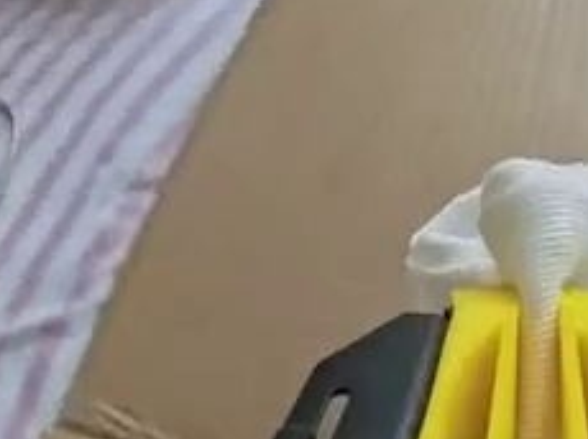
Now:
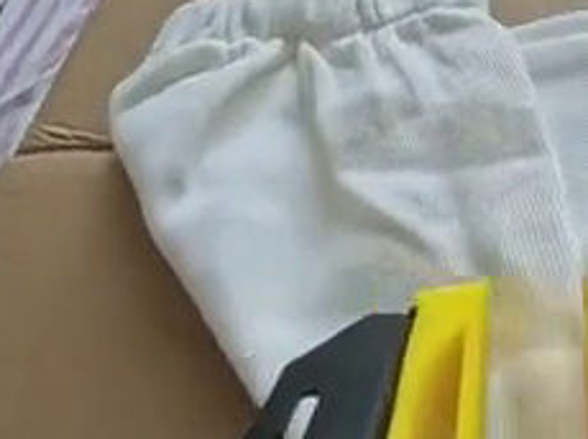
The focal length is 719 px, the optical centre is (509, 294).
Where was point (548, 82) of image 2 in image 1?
out of view
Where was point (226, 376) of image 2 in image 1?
out of view
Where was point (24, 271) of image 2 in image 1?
out of view
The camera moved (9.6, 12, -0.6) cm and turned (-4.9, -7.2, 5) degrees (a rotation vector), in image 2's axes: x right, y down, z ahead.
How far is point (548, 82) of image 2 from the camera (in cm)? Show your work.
Same point in image 1: out of view, so can't triangulate
Estimated depth: about 24.1 cm
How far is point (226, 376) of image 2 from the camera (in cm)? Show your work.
Same point in image 1: out of view, so can't triangulate
Estimated depth: about 23.0 cm
